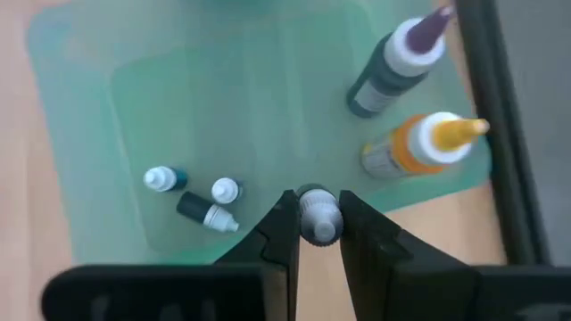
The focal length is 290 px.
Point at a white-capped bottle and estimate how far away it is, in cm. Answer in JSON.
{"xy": [318, 214], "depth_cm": 9.2}
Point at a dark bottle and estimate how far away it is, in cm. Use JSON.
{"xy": [392, 66], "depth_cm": 15.7}
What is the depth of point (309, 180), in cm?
24.0
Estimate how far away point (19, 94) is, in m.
0.244
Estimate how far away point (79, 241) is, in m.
0.233
